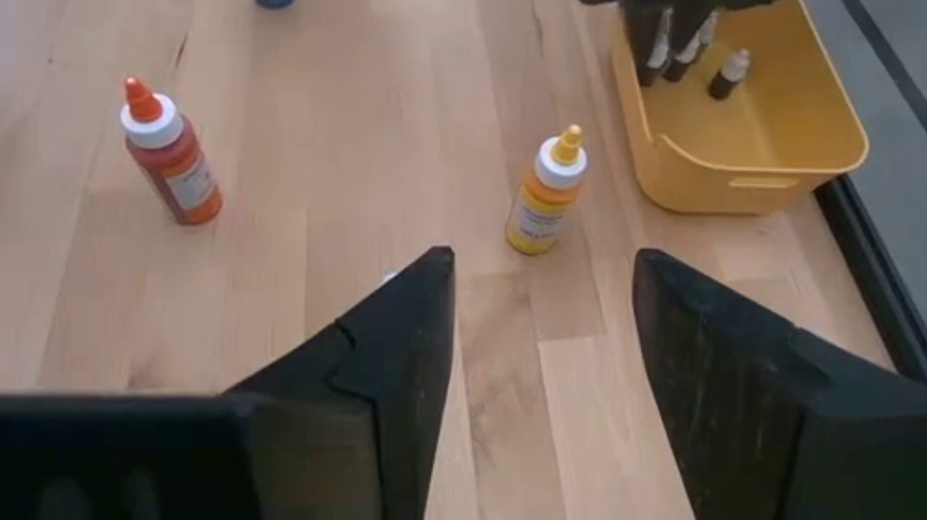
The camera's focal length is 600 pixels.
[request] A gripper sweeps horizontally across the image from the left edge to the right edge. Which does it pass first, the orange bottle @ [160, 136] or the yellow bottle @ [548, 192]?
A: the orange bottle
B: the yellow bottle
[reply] A: the orange bottle
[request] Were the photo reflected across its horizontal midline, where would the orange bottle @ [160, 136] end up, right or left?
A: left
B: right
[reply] A: left
